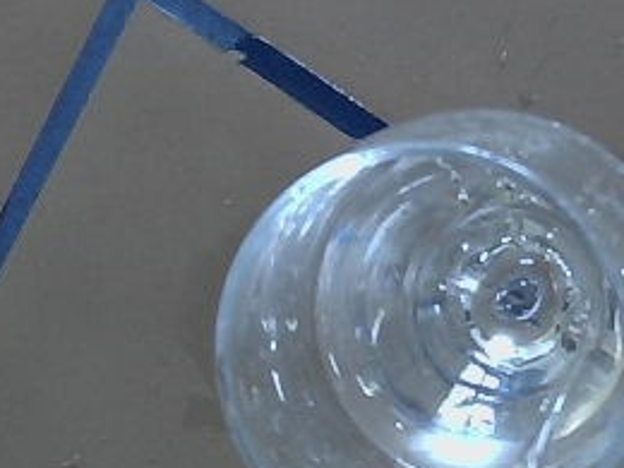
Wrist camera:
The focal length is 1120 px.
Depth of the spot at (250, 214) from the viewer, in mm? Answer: 377 mm.
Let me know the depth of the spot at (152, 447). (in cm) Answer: 39.3 cm.
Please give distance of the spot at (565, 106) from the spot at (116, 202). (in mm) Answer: 155 mm.
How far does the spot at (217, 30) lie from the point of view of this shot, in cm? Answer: 37.7 cm.
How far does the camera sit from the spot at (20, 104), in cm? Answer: 40.2 cm.
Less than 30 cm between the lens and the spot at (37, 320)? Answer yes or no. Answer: No.
